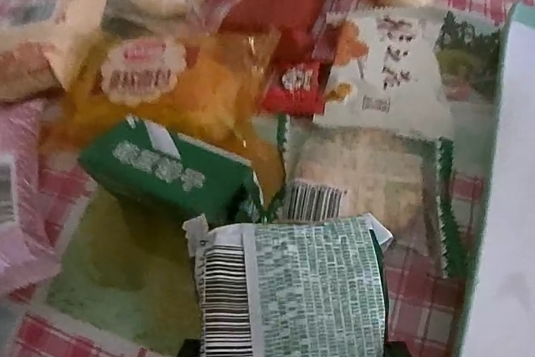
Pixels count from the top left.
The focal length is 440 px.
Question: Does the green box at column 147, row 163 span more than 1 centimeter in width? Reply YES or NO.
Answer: YES.

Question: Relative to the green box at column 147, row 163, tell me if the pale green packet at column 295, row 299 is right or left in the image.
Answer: Right.

